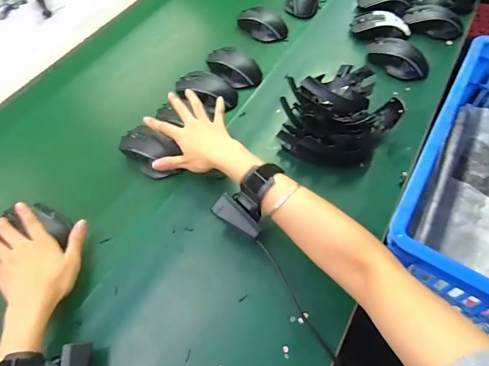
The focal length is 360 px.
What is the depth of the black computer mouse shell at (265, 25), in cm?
76.3
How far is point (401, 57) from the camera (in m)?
0.659
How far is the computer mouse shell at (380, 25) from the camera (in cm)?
71.9
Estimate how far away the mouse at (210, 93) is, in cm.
64.7
